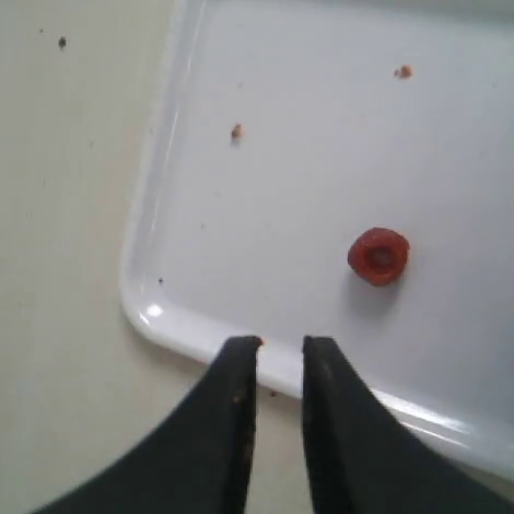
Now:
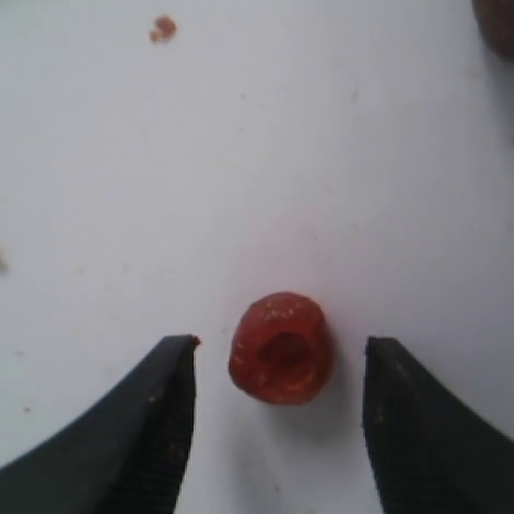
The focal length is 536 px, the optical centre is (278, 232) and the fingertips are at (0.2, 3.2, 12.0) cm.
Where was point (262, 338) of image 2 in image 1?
[372, 244]
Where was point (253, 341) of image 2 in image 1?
[366, 244]
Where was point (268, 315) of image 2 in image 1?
[381, 234]
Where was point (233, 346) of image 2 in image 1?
[353, 240]
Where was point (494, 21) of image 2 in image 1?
out of view
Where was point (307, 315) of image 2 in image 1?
[402, 244]
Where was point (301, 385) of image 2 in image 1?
[380, 277]
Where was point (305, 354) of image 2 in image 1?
[389, 264]
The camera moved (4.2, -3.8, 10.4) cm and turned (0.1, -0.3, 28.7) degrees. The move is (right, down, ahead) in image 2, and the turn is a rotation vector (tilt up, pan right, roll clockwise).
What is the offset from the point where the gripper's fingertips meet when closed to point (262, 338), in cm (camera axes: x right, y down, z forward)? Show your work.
In image 1: (372, 244)
Lens distortion: small
Corrected for the turn = (372, 244) rotated by (-0.1, 0.3, -28.7) degrees = (369, 198)
Shift in y = 198 - 338 = -140 px
Pixels from centre = 198 - 232 = -34 px
Depth = (focal length × move down - pixels from centre × move ahead) / shift = (536 × (-3.8) - (-34) × 10.4) / (-140) = (-2036.8 - (-353.6)) / (-140) = -1683.2 / (-140) = 12.0 cm
Right of the camera = (x - centre x) × depth / focal length = (262 - 278) × 12.0 / 536 = -0.4 cm
Down from the camera = (y - centre y) × depth / focal length = (338 - 232) × 12.0 / 536 = 2.4 cm
Offset = (right, down, depth) - fingertips = (-0.4, 2.4, 12.0) - (0.2, 3.2, 12.0) = (-0.6, -0.8, 0.0) cm
Between the fingers? yes
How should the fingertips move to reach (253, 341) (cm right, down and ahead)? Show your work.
In image 1: (366, 244)
Lens distortion: small
Corrected for the turn = (366, 244) rotated by (-0.1, 0.3, -28.7) degrees = (364, 200)
Shift in y = 200 - 341 = -141 px
Pixels from centre = 200 - 232 = -32 px
Depth = (focal length × move down - pixels from centre × move ahead) / shift = (536 × (-3.8) - (-32) × 10.4) / (-141) = (-2036.8 - (-332.8)) / (-141) = -1704 / (-141) = 12.1 cm
Right of the camera = (x - centre x) × depth / focal length = (253 - 278) × 12.1 / 536 = -0.6 cm
Down from the camera = (y - centre y) × depth / focal length = (341 - 232) × 12.1 / 536 = 2.5 cm
Offset = (right, down, depth) - fingertips = (-0.6, 2.5, 12.1) - (0.2, 3.2, 12.0) = (-0.8, -0.7, 0.1) cm
Between the fingers? yes
